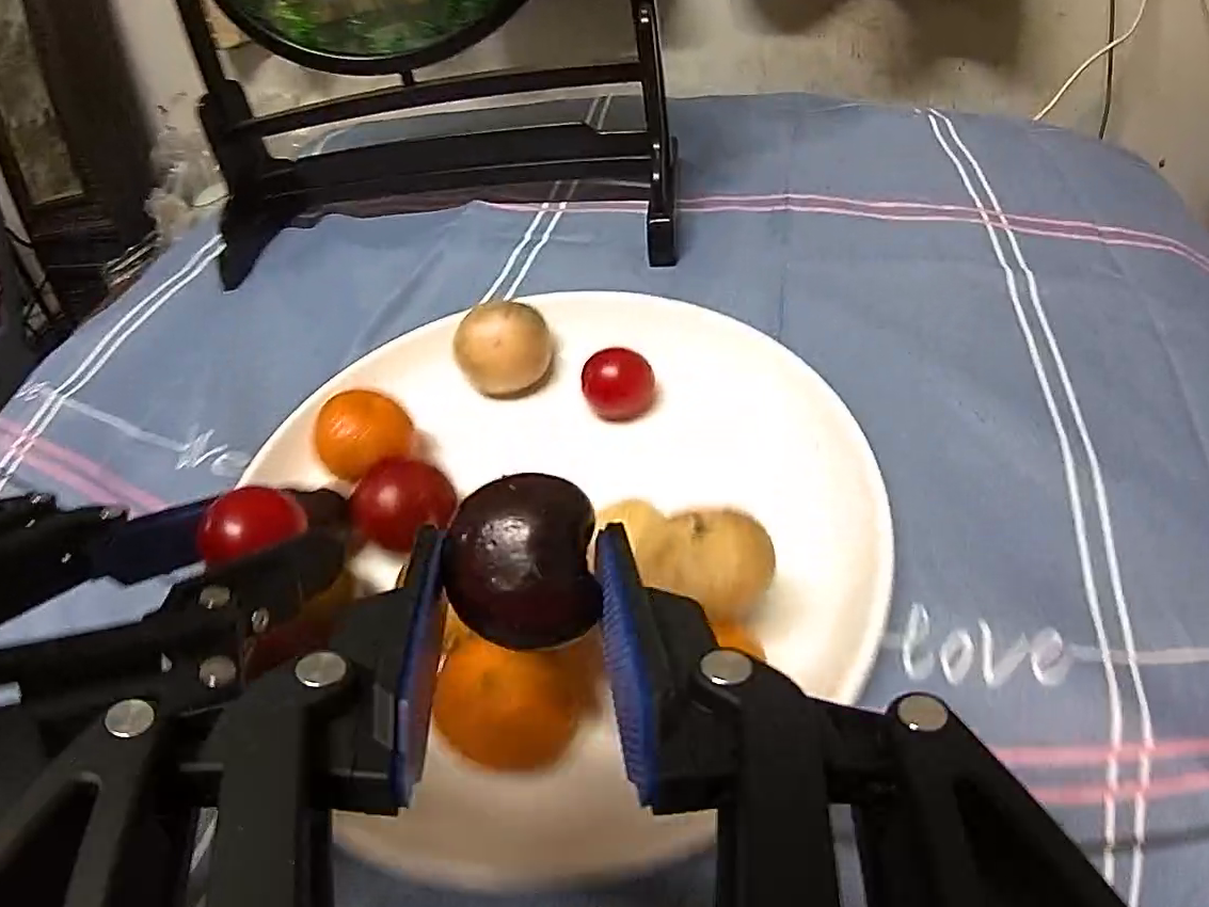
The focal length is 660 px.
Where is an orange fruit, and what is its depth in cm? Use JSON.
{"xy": [360, 426], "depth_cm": 26.3}
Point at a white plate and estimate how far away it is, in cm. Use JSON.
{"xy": [745, 426], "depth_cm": 26.0}
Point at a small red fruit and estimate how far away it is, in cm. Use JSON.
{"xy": [615, 378], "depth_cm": 27.5}
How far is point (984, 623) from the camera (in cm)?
17.6
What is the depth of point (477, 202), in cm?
48.2
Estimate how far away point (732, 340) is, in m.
0.274
